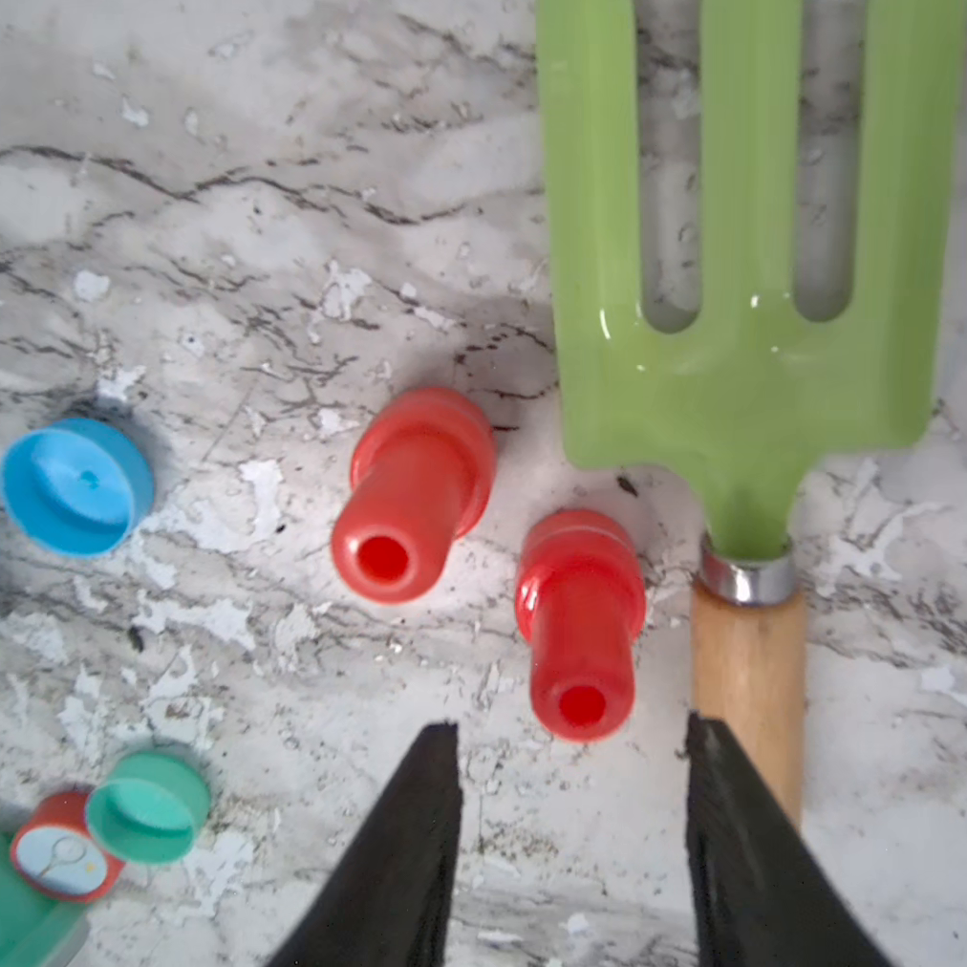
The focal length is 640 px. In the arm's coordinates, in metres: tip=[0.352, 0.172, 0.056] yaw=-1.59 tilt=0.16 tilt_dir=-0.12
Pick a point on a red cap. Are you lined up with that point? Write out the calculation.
Red cap: at (580, 596)
Going straight down, the gripper lands at: (559, 712)
Offset right in the picture ≈ 0.005 m
Offset up in the picture ≈ 0.012 m
Picture right, in the arm's axes = (cos(yaw), sin(yaw)) = (cos(-1.59), sin(-1.59)) = (-0.019, -1.000)
Picture up, in the arm's axes = (-sin(yaw), cos(yaw)) = (1.000, -0.019)
Move = offset right × picture right + offset up × picture up = 0.005 × (-0.019, -1.000) + 0.012 × (1.000, -0.019) = (0.012, -0.005) m
Goal = tip + move = (0.352, 0.172) + (0.012, -0.005) = (0.364, 0.167) m
Length of the move = √(0.012² + (-0.005)²) = 0.013 m
Lined up (within 0.02 m)? 0.013 < 0.02, so yes
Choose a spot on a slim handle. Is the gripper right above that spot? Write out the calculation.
Slim handle: at (745, 644)
Going straight down, the gripper lands at: (559, 712)
Offset right in the picture ≈ 0.036 m
Offset up in the picture ≈ 0.001 m
Picture right, in the arm's axes = (cos(yaw), sin(yaw)) = (cos(-1.59), sin(-1.59)) = (-0.019, -1.000)
Picture up, in the arm's axes = (-sin(yaw), cos(yaw)) = (1.000, -0.019)
Move = offset right × picture right + offset up × picture up = 0.036 × (-0.019, -1.000) + 0.001 × (1.000, -0.019) = (0.000, -0.036) m
Goal = tip + move = (0.352, 0.172) + (0.000, -0.036) = (0.352, 0.136) m
Length of the move = √(0.000² + (-0.036)²) = 0.036 m
Lined up (within 0.02 m)? 0.036 ≥ 0.02, so no
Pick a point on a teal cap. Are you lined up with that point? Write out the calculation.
Teal cap: at (146, 811)
Going straight down, the gripper lands at: (559, 712)
Offset right in the picture ≈ -0.102 m
Offset up in the picture ≈ -0.064 m
Picture right, in the arm's axes = (cos(yaw), sin(yaw)) = (cos(-1.59), sin(-1.59)) = (-0.019, -1.000)
Picture up, in the arm's axes = (-sin(yaw), cos(yaw)) = (1.000, -0.019)
Move = offset right × picture right + offset up × picture up = -0.102 × (-0.019, -1.000) + (-0.064) × (1.000, -0.019) = (-0.062, 0.103) m
Goal = tip + move = (0.352, 0.172) + (-0.062, 0.103) = (0.290, 0.275) m
Length of the move = √((-0.062)² + 0.103²) = 0.120 m
Lined up (within 0.02 m)? 0.120 ≥ 0.02, so no
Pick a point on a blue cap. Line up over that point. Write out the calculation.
Blue cap: at (76, 484)
Going straight down, the gripper lands at: (559, 712)
Offset right in the picture ≈ -0.100 m
Offset up in the picture ≈ 0.020 m
Picture right, in the arm's axes = (cos(yaw), sin(yaw)) = (cos(-1.59), sin(-1.59)) = (-0.019, -1.000)
Picture up, in the arm's axes = (-sin(yaw), cos(yaw)) = (1.000, -0.019)
Move = offset right × picture right + offset up × picture up = -0.100 × (-0.019, -1.000) + 0.020 × (1.000, -0.019) = (0.022, 0.100) m
Goal = tip + move = (0.352, 0.172) + (0.022, 0.100) = (0.374, 0.272) m
Length of the move = √(0.022² + 0.100²) = 0.102 m
Already lined up (within 0.02 m)? 0.102 ≥ 0.02, so no
